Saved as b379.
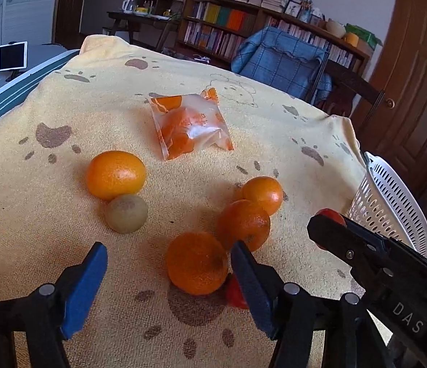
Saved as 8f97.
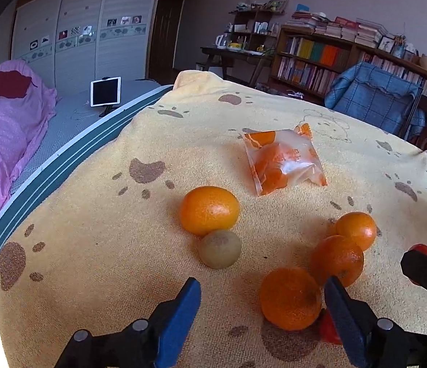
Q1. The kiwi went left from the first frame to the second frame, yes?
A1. No.

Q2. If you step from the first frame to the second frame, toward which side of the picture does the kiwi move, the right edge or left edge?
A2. Right edge.

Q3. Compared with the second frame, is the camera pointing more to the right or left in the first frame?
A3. Right.

